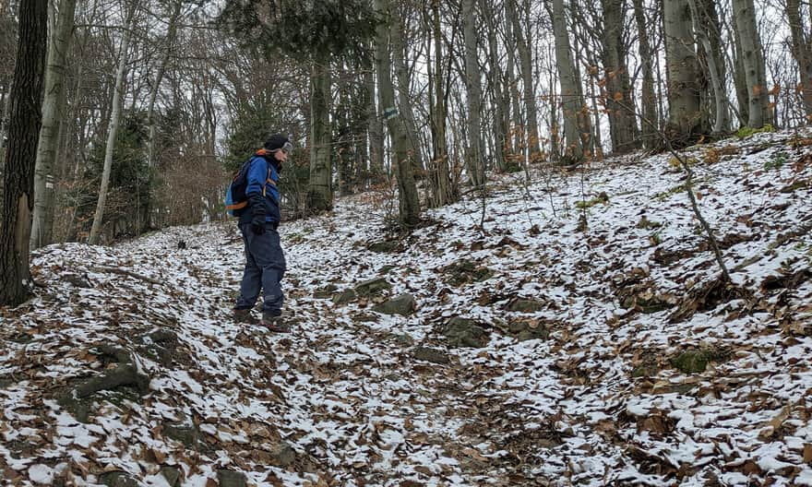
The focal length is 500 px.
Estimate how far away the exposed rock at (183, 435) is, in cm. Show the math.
Opposite edges: (162, 432), (199, 436)
Physical span ~ 23.5 cm
Apparent span = sqrt((199 - 162)**2 + (436 - 432)**2) = 37 px
Depth = focal length * physical span / apparent span = 500 * 23.5 / 37 = 317.6 cm
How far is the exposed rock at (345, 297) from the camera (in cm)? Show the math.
Opposite edges: (333, 301), (356, 292)
Physical span ~ 36.5 cm
Apparent span = sqrt((356 - 333)**2 + (301 - 292)**2) = 25 px
Depth = focal length * physical span / apparent span = 500 * 36.5 / 25 = 730.0 cm
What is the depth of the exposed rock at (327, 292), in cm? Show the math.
Opposite edges: (313, 293), (337, 290)
Physical span ~ 36.7 cm
Apparent span = sqrt((337 - 313)**2 + (293 - 290)**2) = 24 px
Depth = focal length * physical span / apparent span = 500 * 36.7 / 24 = 764.6 cm
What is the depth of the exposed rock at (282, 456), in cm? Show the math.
Opposite edges: (283, 442), (283, 467)
Physical span ~ 16.9 cm
Apparent span = 467 - 442 = 25 px
Depth = focal length * physical span / apparent span = 500 * 16.9 / 25 = 338.0 cm
